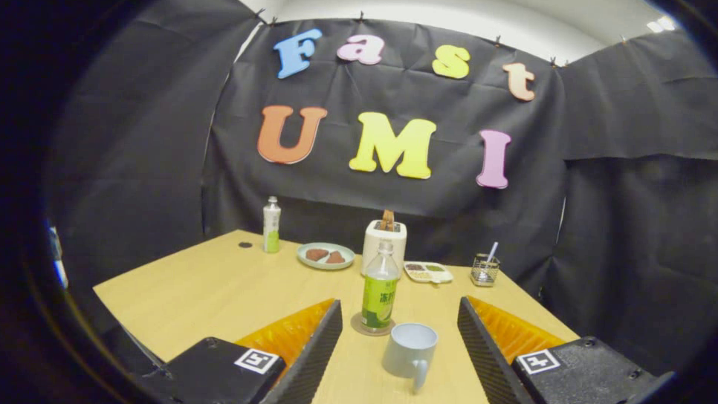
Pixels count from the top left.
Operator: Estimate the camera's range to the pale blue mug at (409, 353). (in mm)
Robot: 251 mm
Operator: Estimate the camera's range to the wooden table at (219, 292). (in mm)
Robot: 428 mm
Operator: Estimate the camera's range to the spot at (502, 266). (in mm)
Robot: 922 mm
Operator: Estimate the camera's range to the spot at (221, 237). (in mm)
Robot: 876 mm
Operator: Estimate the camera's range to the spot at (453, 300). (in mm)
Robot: 531 mm
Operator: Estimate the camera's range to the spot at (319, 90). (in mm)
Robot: 995 mm
